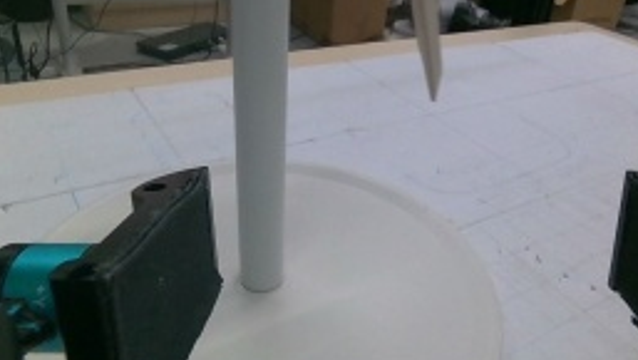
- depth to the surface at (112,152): 14.0 in.
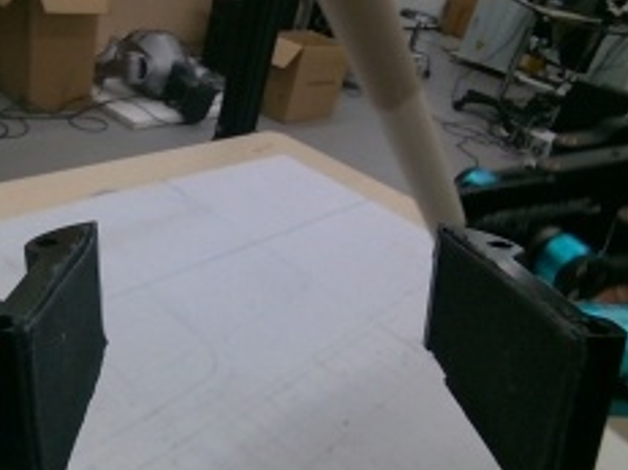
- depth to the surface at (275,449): 13.3 in.
